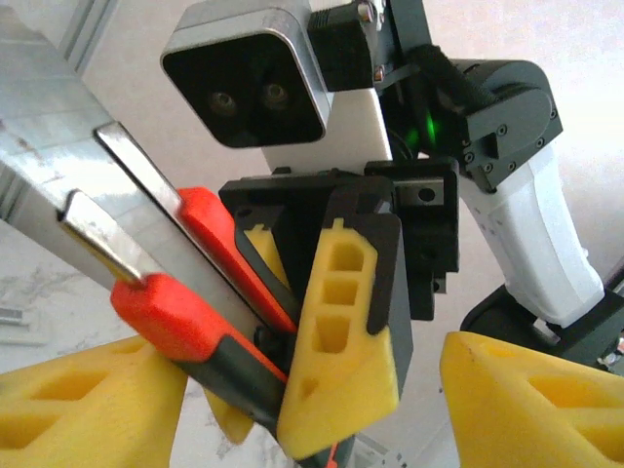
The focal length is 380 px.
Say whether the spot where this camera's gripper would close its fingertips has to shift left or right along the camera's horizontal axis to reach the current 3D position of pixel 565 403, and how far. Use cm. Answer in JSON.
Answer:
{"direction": "right", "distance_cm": 4.7}

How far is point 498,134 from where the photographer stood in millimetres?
205

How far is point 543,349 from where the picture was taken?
1.075 feet

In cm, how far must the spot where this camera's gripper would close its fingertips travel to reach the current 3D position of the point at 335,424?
2.0

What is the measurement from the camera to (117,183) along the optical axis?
5.9cm

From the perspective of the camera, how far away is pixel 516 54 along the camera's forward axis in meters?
0.612

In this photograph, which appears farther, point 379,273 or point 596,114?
point 596,114

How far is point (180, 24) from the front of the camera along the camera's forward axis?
0.111 metres

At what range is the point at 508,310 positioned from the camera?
36.3cm

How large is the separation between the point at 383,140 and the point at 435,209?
0.032 meters

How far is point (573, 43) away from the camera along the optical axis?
60.1 cm

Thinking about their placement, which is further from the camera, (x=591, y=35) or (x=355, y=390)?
(x=591, y=35)

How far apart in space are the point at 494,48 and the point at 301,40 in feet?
2.111

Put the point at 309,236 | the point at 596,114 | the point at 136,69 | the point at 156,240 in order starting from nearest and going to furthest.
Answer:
the point at 156,240 < the point at 309,236 < the point at 596,114 < the point at 136,69

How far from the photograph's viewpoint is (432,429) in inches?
29.22

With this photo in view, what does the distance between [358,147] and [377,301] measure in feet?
0.226

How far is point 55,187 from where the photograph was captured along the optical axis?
50 millimetres

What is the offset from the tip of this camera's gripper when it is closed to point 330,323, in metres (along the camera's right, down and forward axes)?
(0.004, -0.005, 0.009)

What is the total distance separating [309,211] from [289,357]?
0.201ft

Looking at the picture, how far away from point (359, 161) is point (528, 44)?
0.625 metres

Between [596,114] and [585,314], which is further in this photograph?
[596,114]

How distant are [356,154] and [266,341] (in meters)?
0.083

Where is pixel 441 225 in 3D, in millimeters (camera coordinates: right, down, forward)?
(50, -3, 146)

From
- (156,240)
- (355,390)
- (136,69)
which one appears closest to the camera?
(156,240)

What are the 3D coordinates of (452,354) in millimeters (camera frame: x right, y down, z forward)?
(33, 28, 88)

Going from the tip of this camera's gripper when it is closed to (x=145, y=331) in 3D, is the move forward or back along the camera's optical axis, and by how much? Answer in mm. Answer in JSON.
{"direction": "back", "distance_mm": 28}

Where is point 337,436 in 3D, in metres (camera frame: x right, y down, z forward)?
(0.007, 0.053, 0.099)
